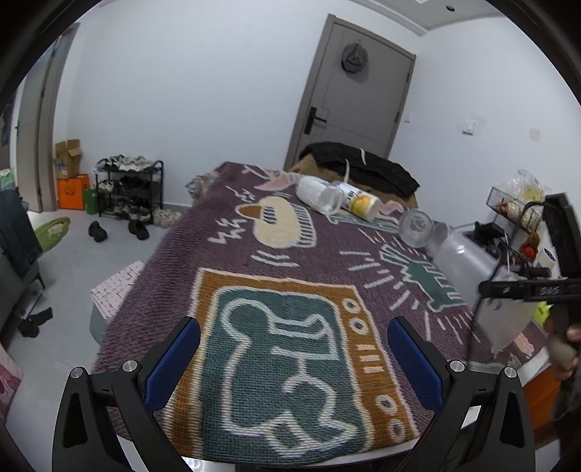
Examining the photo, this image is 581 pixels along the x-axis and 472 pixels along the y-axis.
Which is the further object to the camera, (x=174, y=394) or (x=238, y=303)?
(x=238, y=303)

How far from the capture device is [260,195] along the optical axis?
0.492 meters

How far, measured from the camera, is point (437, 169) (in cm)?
121.7

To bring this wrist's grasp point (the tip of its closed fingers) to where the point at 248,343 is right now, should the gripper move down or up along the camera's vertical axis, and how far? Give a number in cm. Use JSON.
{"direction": "down", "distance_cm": 3.9}

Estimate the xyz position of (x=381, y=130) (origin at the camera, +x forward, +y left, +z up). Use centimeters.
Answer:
(167.1, -79.1, 109.0)

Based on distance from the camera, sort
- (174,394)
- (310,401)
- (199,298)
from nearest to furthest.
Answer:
(174,394) → (310,401) → (199,298)

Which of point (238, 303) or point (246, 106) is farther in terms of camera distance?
point (246, 106)

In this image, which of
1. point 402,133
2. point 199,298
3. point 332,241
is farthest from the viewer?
point 402,133

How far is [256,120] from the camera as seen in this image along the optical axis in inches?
60.30

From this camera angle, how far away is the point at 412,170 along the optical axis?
4.848 ft

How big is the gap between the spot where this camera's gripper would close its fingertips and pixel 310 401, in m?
0.076

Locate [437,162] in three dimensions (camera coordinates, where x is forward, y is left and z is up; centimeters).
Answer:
(121.5, -99.5, 62.1)

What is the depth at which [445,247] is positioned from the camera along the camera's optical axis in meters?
0.232

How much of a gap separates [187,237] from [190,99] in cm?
175.9

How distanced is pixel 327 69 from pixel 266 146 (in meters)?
0.857

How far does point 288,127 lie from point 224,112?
1.770ft

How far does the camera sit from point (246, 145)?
5.359 feet

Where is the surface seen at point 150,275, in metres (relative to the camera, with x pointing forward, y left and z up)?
(0.173, 0.129, -0.021)

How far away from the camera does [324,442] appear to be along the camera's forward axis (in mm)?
108

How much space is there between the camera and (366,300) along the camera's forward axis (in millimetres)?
257

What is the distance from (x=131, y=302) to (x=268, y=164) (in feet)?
5.834

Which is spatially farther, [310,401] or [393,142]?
[393,142]

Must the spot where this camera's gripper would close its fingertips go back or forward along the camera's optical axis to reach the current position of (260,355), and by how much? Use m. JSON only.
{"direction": "forward", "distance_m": 0.032}

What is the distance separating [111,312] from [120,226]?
57.30 inches

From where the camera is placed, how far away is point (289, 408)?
0.129 metres

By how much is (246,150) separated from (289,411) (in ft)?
5.996

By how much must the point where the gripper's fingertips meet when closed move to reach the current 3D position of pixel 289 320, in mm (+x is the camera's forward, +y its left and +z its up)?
(74, 2, -29)
